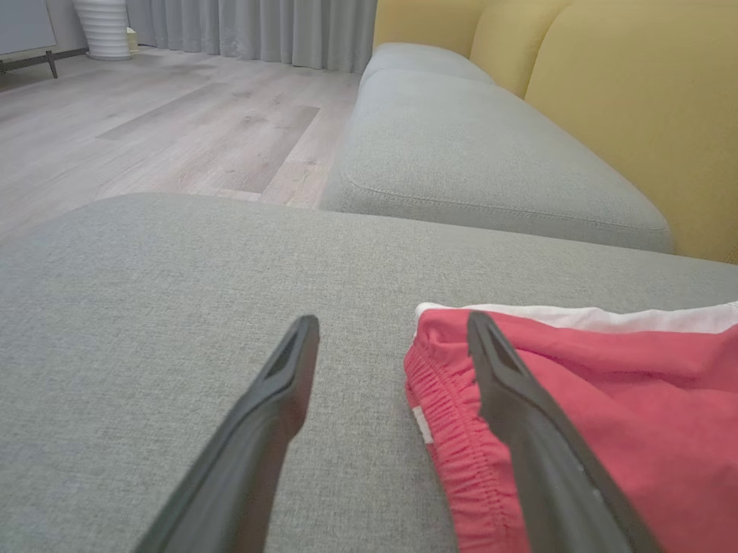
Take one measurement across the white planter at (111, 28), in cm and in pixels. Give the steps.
Actual size: about 27.9 cm
Endpoints: (84, 31), (127, 27)
Size in the image = sqrt((127 - 84)^2 + (31 - 27)^2) = 43 px
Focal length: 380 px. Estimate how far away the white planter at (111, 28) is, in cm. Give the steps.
Depth = focal length * actual size / size in the image = 380 * 27.9 / 43 = 246.6 cm
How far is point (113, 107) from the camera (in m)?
1.704
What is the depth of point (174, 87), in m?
2.131
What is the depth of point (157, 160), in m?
1.305
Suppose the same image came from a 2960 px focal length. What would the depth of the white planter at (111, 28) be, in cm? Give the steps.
Depth = focal length * actual size / size in the image = 2960 * 27.9 / 43 = 1920.6 cm
